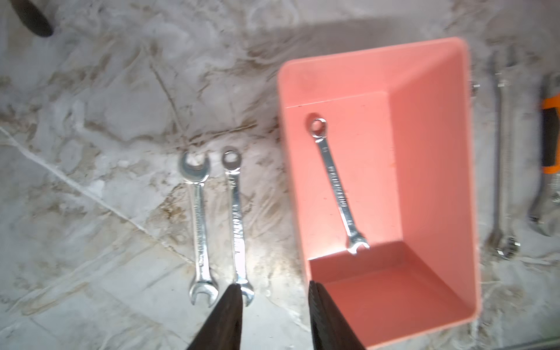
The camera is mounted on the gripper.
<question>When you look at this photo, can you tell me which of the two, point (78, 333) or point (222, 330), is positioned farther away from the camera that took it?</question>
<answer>point (78, 333)</answer>
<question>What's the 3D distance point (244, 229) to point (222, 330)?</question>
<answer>16.7 cm</answer>
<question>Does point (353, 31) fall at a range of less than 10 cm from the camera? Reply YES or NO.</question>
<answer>NO</answer>
